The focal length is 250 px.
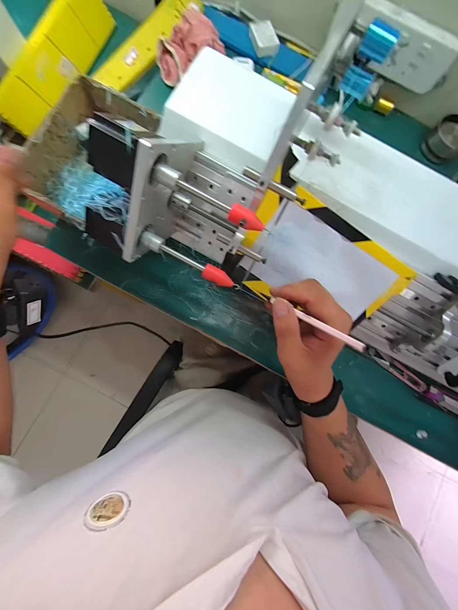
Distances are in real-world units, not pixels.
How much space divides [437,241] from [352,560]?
0.432 metres

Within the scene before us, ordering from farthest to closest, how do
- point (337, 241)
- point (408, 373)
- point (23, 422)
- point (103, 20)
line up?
1. point (23, 422)
2. point (103, 20)
3. point (408, 373)
4. point (337, 241)

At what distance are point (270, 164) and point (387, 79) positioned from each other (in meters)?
0.426

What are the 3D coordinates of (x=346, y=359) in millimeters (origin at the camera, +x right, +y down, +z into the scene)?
(210, 97, 440)

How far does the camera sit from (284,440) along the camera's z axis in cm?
38.0

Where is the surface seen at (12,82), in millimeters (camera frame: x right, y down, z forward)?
(-418, -431, 476)

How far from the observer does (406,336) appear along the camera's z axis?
382mm

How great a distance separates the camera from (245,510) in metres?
0.231

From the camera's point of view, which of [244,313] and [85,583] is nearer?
[85,583]

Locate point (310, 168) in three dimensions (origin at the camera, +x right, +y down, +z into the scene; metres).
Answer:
(0.108, -0.181, 0.324)

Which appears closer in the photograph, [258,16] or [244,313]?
[244,313]

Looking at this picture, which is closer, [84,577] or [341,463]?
[84,577]

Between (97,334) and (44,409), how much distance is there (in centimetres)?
43.9

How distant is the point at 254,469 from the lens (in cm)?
29.2

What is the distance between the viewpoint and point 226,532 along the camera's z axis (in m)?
0.205

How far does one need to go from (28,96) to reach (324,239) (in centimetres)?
65.2

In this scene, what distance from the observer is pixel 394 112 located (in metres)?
0.499

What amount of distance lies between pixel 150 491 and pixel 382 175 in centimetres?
47.6

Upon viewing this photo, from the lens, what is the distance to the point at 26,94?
1.620 ft

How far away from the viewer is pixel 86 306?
1058 millimetres

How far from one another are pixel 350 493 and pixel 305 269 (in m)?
0.327

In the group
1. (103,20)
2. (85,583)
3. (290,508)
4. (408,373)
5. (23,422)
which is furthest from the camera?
(23,422)

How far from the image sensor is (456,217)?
1.172 ft
